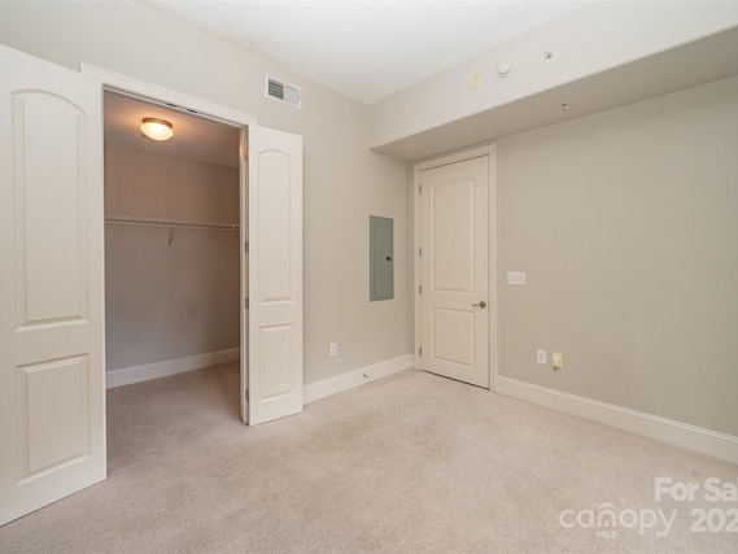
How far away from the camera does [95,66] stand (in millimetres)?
2011

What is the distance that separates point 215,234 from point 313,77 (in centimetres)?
251

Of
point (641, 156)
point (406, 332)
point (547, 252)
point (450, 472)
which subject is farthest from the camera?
point (406, 332)

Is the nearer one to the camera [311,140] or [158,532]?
[158,532]

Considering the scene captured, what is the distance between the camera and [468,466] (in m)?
2.11

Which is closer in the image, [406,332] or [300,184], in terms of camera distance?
[300,184]

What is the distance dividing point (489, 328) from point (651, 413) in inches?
53.5

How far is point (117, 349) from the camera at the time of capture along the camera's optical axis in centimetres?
374

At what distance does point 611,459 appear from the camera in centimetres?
216

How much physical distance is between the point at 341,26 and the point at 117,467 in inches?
129

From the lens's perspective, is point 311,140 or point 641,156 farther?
point 311,140

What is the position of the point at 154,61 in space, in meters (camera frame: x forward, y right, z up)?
(2.24, -1.42, 1.43)

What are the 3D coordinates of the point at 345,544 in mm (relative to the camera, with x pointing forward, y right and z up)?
(1519, -105, -1212)

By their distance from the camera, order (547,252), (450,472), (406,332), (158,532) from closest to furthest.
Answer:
(158,532), (450,472), (547,252), (406,332)

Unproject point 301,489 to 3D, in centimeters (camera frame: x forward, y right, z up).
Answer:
(190, -38, -120)

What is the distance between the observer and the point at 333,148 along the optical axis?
331 cm

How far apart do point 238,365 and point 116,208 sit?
233 centimetres

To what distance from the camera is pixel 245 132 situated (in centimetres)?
268

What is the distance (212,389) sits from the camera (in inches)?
139

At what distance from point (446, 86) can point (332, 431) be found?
3021 millimetres

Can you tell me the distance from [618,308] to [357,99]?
121 inches

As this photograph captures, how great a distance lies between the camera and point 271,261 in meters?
2.73

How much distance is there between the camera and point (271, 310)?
2.74m
